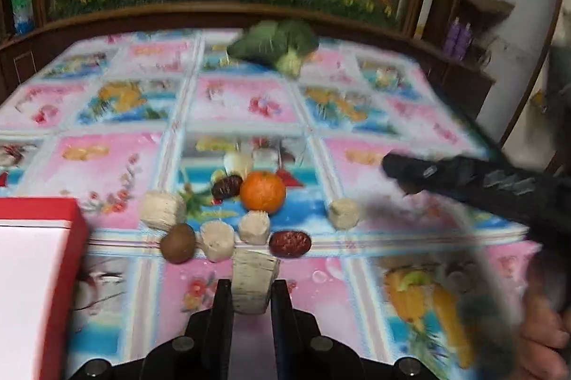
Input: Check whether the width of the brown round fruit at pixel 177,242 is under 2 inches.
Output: Yes
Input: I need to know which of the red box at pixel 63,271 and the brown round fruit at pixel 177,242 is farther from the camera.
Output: brown round fruit
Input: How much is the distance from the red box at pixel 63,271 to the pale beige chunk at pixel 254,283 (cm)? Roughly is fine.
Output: 11
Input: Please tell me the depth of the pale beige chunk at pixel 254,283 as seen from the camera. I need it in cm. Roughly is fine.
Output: 12
